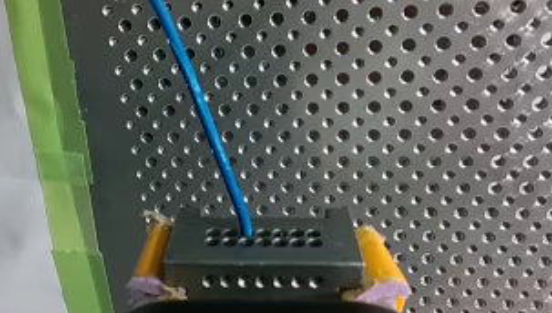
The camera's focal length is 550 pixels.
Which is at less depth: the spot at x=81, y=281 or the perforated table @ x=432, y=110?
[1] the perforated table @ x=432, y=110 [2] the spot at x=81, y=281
[1]

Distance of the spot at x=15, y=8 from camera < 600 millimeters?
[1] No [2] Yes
[2]

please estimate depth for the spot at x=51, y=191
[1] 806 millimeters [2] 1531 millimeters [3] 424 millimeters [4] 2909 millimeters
[3]

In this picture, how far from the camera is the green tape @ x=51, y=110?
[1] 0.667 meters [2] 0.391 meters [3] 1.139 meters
[2]

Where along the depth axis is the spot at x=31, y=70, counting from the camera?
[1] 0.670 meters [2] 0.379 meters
[2]

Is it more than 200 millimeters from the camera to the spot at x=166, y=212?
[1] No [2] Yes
[2]

